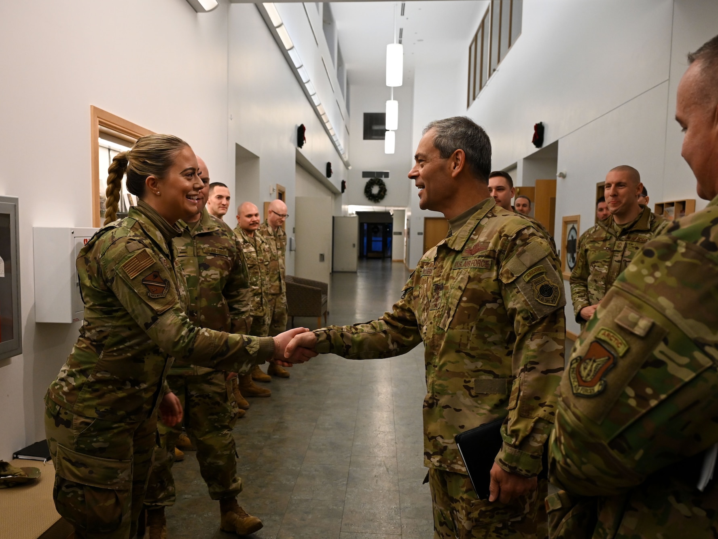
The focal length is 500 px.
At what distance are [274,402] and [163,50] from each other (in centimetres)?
316

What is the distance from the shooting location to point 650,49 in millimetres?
5021

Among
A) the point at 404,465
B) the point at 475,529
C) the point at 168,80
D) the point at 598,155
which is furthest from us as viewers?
the point at 598,155

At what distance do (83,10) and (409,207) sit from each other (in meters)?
18.1

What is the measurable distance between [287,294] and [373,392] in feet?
8.79

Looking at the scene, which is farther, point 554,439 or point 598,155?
point 598,155

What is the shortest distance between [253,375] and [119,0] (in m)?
3.52

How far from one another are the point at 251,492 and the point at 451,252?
2128 mm

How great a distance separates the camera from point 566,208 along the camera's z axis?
7447 millimetres

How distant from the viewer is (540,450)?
4.39 feet

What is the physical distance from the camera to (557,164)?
892cm

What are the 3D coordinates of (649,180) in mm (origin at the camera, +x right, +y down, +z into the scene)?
(2817, -862, 4888)

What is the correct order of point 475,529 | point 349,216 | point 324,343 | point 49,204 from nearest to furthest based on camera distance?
1. point 475,529
2. point 324,343
3. point 49,204
4. point 349,216

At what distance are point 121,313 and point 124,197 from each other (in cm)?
255

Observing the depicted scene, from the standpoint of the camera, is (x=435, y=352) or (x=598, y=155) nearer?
(x=435, y=352)

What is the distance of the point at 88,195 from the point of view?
10.3ft

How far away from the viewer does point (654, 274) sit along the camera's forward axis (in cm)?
74

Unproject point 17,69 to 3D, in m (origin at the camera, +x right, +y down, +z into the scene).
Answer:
(-1.66, -0.97, 2.45)

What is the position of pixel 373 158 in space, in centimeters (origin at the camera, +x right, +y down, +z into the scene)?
(65, -497, 2253)

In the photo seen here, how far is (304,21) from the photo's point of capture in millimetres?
9867

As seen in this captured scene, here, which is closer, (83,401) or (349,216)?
(83,401)

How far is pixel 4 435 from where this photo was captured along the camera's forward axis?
8.20ft

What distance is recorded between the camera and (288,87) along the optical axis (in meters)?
9.25
